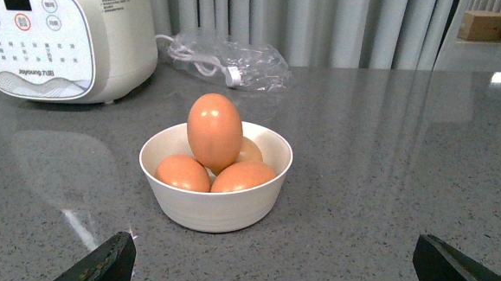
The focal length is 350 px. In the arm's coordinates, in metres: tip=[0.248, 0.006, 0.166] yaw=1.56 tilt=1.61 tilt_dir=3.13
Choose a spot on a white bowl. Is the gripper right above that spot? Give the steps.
White bowl: pixel (215, 205)
Going straight down, the gripper lands: below the image
Gap right in the image: about -0.025 m
Gap up in the image: about 0.111 m
Image right, in the arm's axes = (cos(yaw), sin(yaw)) = (cos(1.56), sin(1.56)) = (0.011, 1.000)
Image up, in the arm's axes = (-sin(yaw), cos(yaw)) = (-1.000, 0.011)
Move = gap right * image right + gap up * image up = -0.025 * (0.011, 1.000) + 0.111 * (-1.000, 0.011) = (-0.111, -0.024) m
Target = tip + move = (0.248, 0.006) + (-0.111, -0.024) = (0.137, -0.018) m
Length of the move = sqrt((-0.111)^2 + (-0.024)^2) = 0.114 m
Lined up (within 0.02 m)? 0.114 >= 0.02, so no
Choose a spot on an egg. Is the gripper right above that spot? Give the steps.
Egg: pixel (215, 131)
Going straight down, the gripper lands: below the image
Gap right in the image: about -0.028 m
Gap up in the image: about 0.157 m
Image right, in the arm's axes = (cos(yaw), sin(yaw)) = (cos(1.56), sin(1.56)) = (0.011, 1.000)
Image up, in the arm's axes = (-sin(yaw), cos(yaw)) = (-1.000, 0.011)
Move = gap right * image right + gap up * image up = -0.028 * (0.011, 1.000) + 0.157 * (-1.000, 0.011) = (-0.157, -0.026) m
Target = tip + move = (0.248, 0.006) + (-0.157, -0.026) = (0.091, -0.020) m
Length of the move = sqrt((-0.157)^2 + (-0.026)^2) = 0.159 m
Lined up (within 0.02 m)? 0.159 >= 0.02, so no
